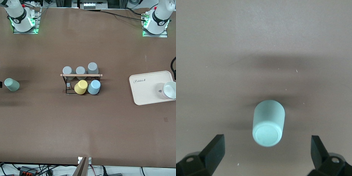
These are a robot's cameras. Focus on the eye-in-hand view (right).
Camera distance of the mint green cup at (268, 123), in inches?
10.5 inches
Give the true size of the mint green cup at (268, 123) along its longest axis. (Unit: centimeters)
10.2 centimeters
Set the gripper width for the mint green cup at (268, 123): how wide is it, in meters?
0.063 meters
